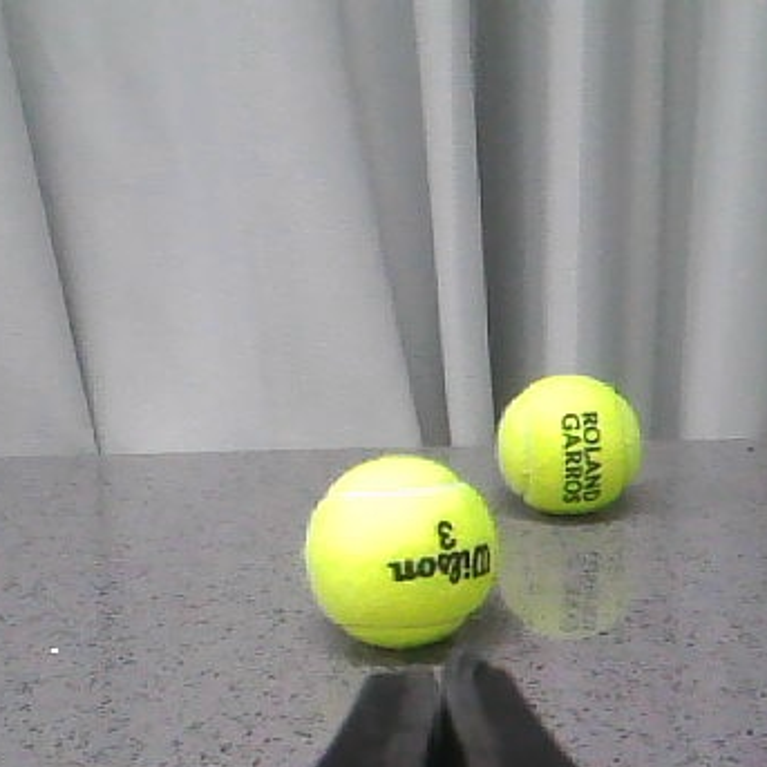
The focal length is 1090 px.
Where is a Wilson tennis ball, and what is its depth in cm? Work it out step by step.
Pixel: (401, 537)
Endpoints: (305, 552), (497, 552)
Apparent span = 497 − 305 = 192 px
Actual span ≈ 6.7 cm
Depth = focal length × actual span / apparent span = 1090 × 6.7 / 192 = 38.0 cm
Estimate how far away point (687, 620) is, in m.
0.411
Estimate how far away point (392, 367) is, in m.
0.653
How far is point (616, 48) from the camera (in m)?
0.592
